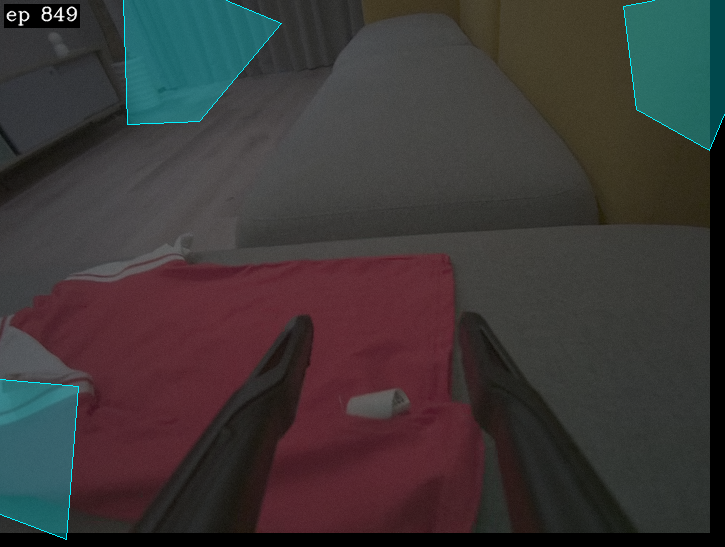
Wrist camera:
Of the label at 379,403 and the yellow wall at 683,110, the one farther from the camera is the yellow wall.
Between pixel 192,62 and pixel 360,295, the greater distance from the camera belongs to pixel 192,62.
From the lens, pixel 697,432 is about 0.2 metres away.
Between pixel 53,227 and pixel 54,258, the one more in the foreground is pixel 54,258.
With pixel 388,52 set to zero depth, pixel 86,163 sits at 0.9 metres.
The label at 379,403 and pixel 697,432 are 0.2 metres apart.
